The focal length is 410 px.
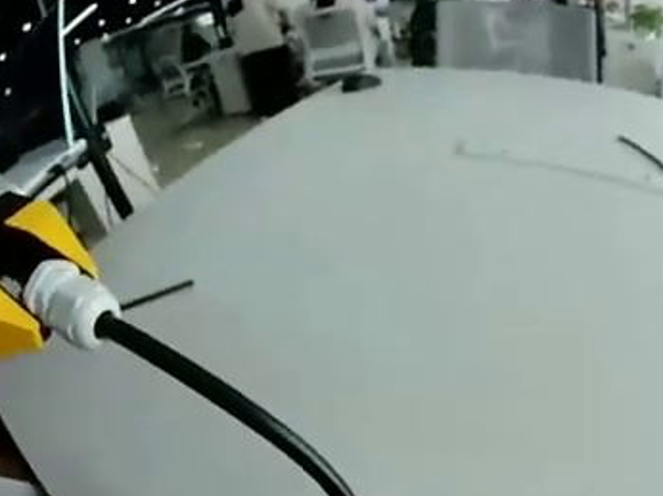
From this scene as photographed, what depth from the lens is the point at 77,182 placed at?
165.0cm

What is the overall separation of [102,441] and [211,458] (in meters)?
0.11

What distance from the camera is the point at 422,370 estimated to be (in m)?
0.25

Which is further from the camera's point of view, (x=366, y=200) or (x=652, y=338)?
(x=366, y=200)

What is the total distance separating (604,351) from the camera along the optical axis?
229mm

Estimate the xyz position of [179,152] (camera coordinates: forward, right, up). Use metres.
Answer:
(3.475, -1.381, 0.918)

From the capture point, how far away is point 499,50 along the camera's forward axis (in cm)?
95.1

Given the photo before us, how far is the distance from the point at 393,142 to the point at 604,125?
385 millimetres

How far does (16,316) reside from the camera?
95 millimetres

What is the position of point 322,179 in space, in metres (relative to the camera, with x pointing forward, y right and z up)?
(0.532, -0.012, 0.092)

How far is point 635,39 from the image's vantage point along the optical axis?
2.23 meters

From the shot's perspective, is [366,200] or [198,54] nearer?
[366,200]

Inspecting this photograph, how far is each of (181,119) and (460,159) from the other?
4837 mm

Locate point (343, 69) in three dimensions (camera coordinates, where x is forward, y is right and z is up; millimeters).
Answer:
(2629, 72, 1248)

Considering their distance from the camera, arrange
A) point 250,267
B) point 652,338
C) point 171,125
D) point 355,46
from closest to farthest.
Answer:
point 652,338 < point 250,267 < point 355,46 < point 171,125

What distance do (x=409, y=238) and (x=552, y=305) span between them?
0.15m

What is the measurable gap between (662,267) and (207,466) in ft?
1.34

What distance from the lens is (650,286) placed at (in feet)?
0.87

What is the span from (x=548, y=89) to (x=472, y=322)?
76.6 centimetres

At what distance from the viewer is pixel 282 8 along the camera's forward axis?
300.4 cm

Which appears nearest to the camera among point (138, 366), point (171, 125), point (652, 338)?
point (652, 338)

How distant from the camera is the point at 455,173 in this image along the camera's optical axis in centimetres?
47.9

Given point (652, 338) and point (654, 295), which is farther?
point (654, 295)
